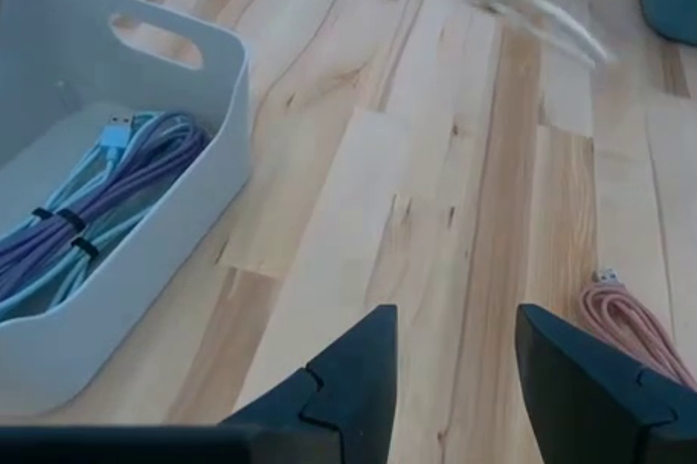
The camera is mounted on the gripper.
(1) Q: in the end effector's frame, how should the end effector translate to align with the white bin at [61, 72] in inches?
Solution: left by 8.8in, up by 2.1in
